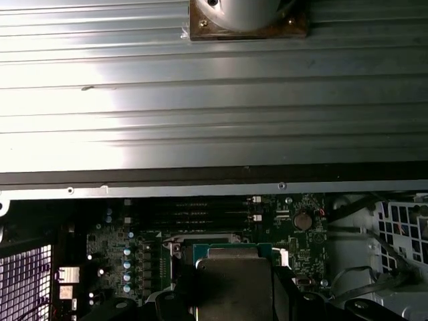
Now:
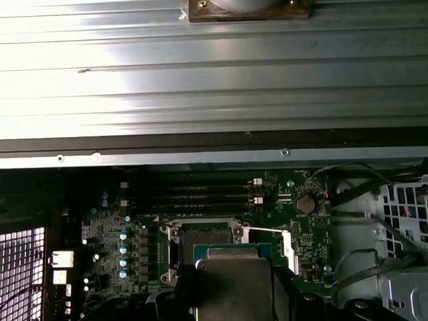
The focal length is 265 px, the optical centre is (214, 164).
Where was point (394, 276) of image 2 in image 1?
[386, 295]
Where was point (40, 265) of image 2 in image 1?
[47, 281]
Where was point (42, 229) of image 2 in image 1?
[49, 246]
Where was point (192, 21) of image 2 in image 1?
[193, 40]
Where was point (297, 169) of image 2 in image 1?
hidden
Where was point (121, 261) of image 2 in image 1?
[125, 276]
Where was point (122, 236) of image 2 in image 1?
[125, 251]
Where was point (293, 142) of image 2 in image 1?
[289, 175]
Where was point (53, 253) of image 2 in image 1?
[60, 269]
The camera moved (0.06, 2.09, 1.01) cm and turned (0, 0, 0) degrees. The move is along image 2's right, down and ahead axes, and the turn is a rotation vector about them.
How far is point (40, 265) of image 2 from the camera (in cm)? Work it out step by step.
Same point in image 1: (47, 281)
Lens distortion: small
Corrected for the turn = (47, 281) rotated by (0, 0, 0) degrees = (47, 281)
Shift in y = 281 - 265 = 16 px
Pixels from centre = 281 - 164 = 117 px
Depth = (focal length * move down - pixels from centre * move ahead) / shift = (265 * 2.09 - 117 * 1.01) / 16 = (553.85 - 118.17) / 16 = 435.68 / 16 = 27.2 cm
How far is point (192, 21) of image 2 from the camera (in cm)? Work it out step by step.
Same point in image 1: (193, 40)
Lens distortion: small
Corrected for the turn = (193, 40) rotated by (0, 0, 0) degrees = (193, 40)
Shift in y = 40 - 21 = 19 px
Pixels from centre = 40 - 164 = -124 px
Depth = (focal length * move down - pixels from centre * move ahead) / shift = (265 * 2.09 - (-124) * 1.01) / 19 = (553.85 - (-125.24)) / 19 = 679.09 / 19 = 35.7 cm
